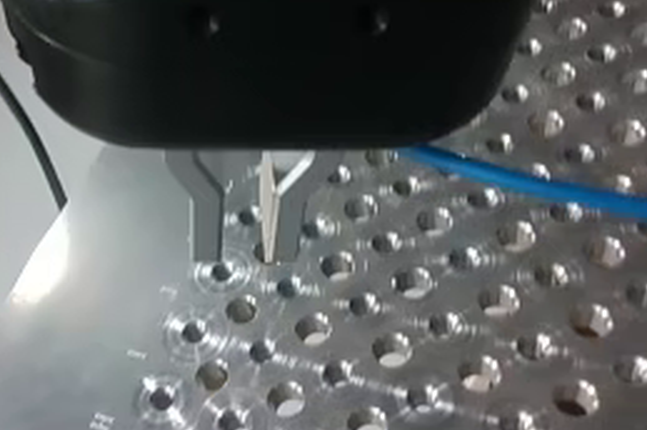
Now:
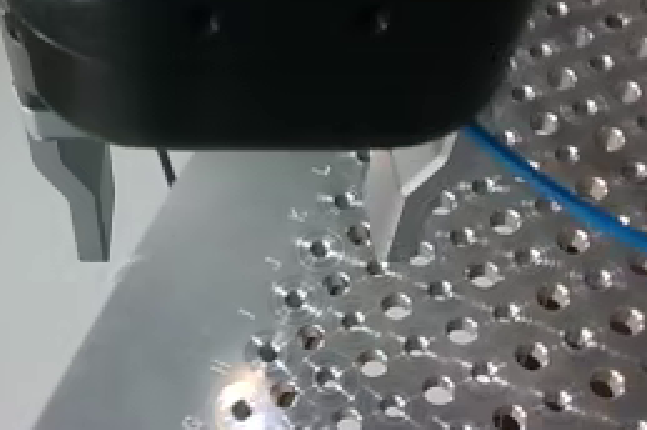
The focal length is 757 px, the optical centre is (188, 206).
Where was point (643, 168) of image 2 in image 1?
[588, 149]
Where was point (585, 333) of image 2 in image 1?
[542, 341]
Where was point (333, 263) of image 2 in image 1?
[239, 285]
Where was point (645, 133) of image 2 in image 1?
[586, 111]
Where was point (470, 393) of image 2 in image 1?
[408, 427]
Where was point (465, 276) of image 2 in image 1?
[393, 287]
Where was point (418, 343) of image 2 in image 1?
[342, 372]
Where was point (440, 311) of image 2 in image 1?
[366, 330]
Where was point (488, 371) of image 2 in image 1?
[428, 398]
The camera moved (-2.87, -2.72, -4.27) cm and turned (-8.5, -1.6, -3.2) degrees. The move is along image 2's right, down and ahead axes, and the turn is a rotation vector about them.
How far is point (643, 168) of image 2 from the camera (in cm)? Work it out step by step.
Same point in image 1: (588, 149)
Lens distortion: small
With the camera's turn undone = (588, 149) rotated by (8.5, 1.6, 3.2) degrees = (630, 56)
Parallax in y = 56 − 168 = -112 px
Pixels from centre = 56 − 206 = -150 px
Depth = (focal length × move down − pixels from centre × move ahead) ÷ parallax = (757 × (-2.72) − (-150) × (-4.27)) ÷ (-112) = (-2059.04 − 640.5) ÷ (-112) = -2699.54 ÷ (-112) = 24.1 cm
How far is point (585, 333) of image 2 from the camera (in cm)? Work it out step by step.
Same point in image 1: (542, 341)
Lens distortion: small
With the camera's turn undone = (542, 341) rotated by (8.5, 1.6, 3.2) degrees = (557, 248)
Parallax in y = 248 − 333 = -85 px
Pixels from centre = 248 − 206 = 42 px
Depth = (focal length × move down − pixels from centre × move ahead) ÷ parallax = (757 × (-2.72) − 42 × (-4.27)) ÷ (-85) = (-2059.04 − (-179.34)) ÷ (-85) = -1879.7 ÷ (-85) = 22.1 cm
